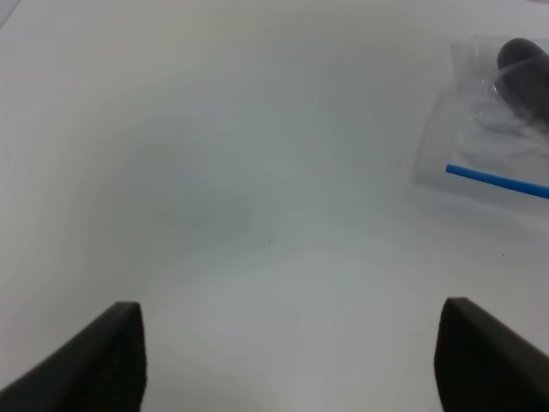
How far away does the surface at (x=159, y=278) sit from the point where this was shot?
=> 373 mm.
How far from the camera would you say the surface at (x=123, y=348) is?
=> 116 mm.
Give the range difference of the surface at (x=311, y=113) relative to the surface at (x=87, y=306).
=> 125 mm.
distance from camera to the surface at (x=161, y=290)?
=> 368 mm.
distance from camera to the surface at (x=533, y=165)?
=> 471 mm.
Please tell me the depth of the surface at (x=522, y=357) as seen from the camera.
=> 94 mm.
